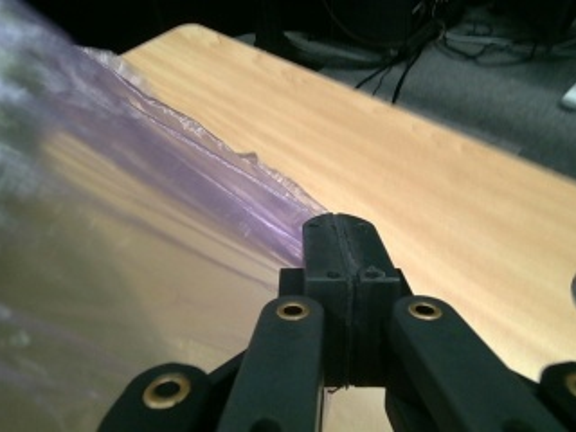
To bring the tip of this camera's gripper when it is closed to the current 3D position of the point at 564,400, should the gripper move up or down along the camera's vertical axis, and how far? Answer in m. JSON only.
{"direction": "down", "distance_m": 0.019}

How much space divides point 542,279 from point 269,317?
24.6 centimetres

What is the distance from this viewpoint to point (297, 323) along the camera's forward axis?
0.067 metres

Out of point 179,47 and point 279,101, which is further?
point 179,47

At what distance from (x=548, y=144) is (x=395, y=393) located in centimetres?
140.4

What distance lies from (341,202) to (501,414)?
261mm

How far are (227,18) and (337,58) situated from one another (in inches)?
17.78

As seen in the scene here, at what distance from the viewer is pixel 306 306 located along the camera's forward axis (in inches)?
2.80

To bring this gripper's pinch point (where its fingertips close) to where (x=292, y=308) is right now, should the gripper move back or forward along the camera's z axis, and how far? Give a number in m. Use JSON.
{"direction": "back", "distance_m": 0.040}

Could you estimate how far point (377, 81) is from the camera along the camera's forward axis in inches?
59.41

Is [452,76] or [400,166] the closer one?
[400,166]

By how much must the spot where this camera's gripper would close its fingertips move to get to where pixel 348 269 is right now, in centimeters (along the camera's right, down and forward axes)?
(0.0, 0.5, -3.0)

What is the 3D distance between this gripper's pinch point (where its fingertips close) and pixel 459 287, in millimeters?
173

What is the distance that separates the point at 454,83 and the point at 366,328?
1.585 metres

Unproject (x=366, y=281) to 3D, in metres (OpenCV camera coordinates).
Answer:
(0.015, 0.013, 0.076)

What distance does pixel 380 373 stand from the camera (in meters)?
0.078

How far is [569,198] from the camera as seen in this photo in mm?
283

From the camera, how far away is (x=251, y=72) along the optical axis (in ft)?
1.432

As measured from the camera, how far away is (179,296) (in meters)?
0.264

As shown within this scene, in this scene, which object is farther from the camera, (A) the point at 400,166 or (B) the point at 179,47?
(B) the point at 179,47

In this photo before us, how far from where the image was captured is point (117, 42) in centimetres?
129.1

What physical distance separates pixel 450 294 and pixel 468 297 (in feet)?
0.036

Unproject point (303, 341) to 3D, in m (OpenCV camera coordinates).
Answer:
(0.002, 0.020, 0.062)

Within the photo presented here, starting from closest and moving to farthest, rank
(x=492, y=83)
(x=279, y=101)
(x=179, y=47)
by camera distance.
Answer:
(x=279, y=101), (x=179, y=47), (x=492, y=83)

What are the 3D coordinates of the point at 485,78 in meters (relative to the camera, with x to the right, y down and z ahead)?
(0.748, -0.522, 1.450)

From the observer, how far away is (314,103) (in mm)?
389

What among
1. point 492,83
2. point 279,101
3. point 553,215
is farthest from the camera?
point 492,83
